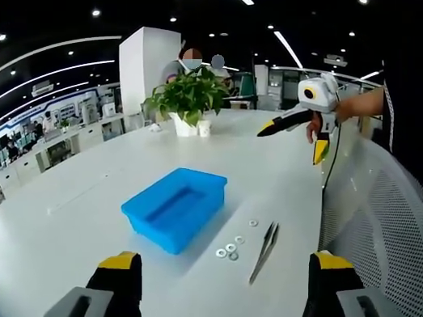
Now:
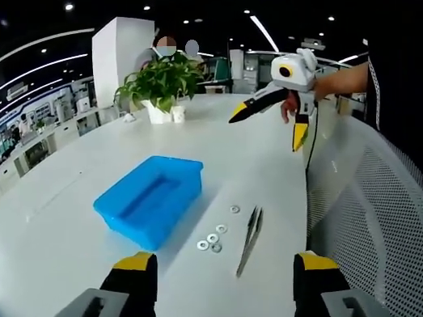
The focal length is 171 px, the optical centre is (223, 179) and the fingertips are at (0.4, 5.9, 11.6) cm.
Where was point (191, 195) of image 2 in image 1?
[214, 207]
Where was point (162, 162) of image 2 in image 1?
[189, 175]
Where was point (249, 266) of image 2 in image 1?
[261, 275]
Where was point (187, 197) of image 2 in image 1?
[210, 209]
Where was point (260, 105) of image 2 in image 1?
[286, 123]
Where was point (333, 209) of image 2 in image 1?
[345, 228]
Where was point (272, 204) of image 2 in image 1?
[289, 220]
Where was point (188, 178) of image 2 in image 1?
[212, 191]
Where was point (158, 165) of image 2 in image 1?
[184, 177]
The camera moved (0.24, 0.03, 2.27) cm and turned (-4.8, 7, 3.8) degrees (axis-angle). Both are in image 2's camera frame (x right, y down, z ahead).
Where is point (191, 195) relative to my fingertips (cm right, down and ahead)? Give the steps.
In image 1: (214, 207)
Lens distortion: small
With the camera's turn undone = (214, 207) rotated by (4.8, -7, -3.8) degrees = (194, 194)
Disparity in x = 194 - 191 = 3 px, too small to triangulate
Estimated depth: about 27.9 cm
Right of the camera: about -5.4 cm
Down from the camera: about 2.6 cm
From the fingertips = (right, down, depth) - fingertips = (-5.4, 2.6, 27.9) - (0.4, 5.9, 11.6) = (-5.8, -3.3, 16.3) cm
Would closing now pinch that exact spot? no
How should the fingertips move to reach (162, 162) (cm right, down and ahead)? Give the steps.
In image 1: (189, 175)
Lens distortion: small
With the camera's turn undone = (189, 175) rotated by (4.8, -7, -3.8) degrees = (166, 163)
Disparity in x = 166 - 162 = 4 px, too small to triangulate
Estimated depth: about 32.2 cm
Right of the camera: about -12.0 cm
Down from the camera: about -3.3 cm
From the fingertips = (right, down, depth) - fingertips = (-12.0, -3.3, 32.2) - (0.4, 5.9, 11.6) = (-12.4, -9.2, 20.6) cm
Would closing now pinch that exact spot? no
